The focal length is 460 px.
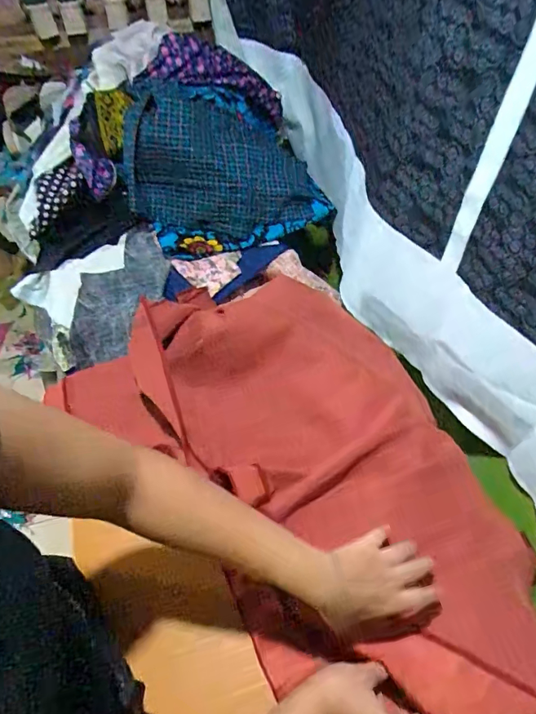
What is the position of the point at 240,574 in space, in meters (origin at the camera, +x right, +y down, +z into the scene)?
(-0.033, 0.262, 0.538)

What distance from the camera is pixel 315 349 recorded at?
0.683m

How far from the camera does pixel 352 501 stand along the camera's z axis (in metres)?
0.568

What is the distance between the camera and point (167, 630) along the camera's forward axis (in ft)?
1.652

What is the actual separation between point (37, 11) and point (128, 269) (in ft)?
2.282

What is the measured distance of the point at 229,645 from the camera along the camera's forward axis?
0.498 m

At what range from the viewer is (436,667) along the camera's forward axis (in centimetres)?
45.7

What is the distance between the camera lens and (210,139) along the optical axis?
935 mm

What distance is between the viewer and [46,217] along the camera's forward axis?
1.026m

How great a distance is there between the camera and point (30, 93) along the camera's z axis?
4.510ft

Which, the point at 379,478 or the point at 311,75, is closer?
the point at 379,478

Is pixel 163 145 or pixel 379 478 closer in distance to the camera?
pixel 379 478

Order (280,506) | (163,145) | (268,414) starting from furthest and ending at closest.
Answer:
(163,145) > (268,414) > (280,506)

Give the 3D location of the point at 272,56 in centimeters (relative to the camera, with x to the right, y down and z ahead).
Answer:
(1.4, -75.6, 121.2)

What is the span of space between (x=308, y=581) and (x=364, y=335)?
40.7 centimetres

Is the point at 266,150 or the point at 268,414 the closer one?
the point at 268,414

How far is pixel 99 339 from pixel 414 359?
0.630m

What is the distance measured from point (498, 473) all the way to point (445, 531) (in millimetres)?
271

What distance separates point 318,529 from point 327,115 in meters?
1.103

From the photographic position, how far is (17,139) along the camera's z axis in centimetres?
127.6

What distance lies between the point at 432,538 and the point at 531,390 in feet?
0.976

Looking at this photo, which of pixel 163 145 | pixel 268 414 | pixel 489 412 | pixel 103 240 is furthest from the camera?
pixel 103 240

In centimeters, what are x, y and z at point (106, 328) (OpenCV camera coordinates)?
(-33.0, -5.6, 95.1)
